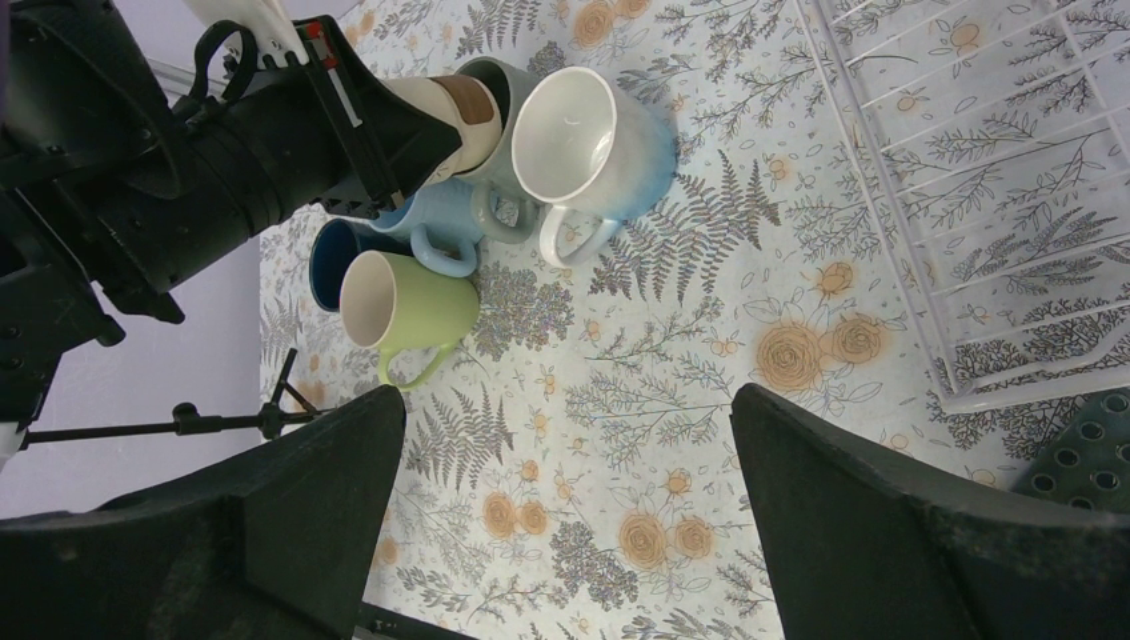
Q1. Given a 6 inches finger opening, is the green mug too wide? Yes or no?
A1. no

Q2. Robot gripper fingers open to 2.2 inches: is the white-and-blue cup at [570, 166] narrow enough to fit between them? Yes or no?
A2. no

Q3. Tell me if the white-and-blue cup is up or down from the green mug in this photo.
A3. up

